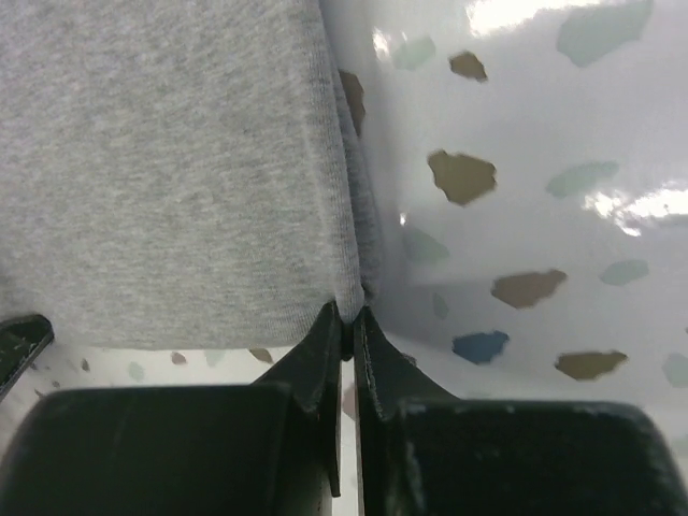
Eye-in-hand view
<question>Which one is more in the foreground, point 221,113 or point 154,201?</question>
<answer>point 221,113</answer>
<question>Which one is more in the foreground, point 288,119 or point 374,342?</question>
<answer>point 374,342</answer>
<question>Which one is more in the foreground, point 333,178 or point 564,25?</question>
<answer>point 564,25</answer>
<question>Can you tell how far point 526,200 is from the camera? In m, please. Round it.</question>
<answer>0.12</answer>
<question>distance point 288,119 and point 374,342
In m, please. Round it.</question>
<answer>0.07</answer>
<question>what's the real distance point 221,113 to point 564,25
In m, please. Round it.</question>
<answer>0.10</answer>
